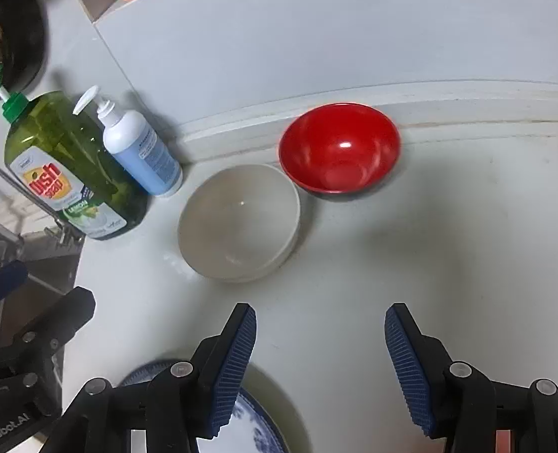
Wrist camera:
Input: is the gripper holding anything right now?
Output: no, its fingers are open with nothing between them.
Input: Which one is more distant from the lens: the point at x=426, y=304 or the point at x=232, y=249?
Output: The point at x=232, y=249.
Input: From the camera's viewpoint, is the red bowl near x=339, y=156 closer in than the pale counter near x=491, y=274? True or false?
Output: False.
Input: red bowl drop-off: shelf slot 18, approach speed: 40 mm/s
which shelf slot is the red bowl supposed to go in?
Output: the red bowl should go in shelf slot 18.
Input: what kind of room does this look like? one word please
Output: kitchen
Input: What's the depth to the white bowl near x=239, y=222?
Output: 349 mm.
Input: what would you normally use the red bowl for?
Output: it's normally used for holding or serving food.
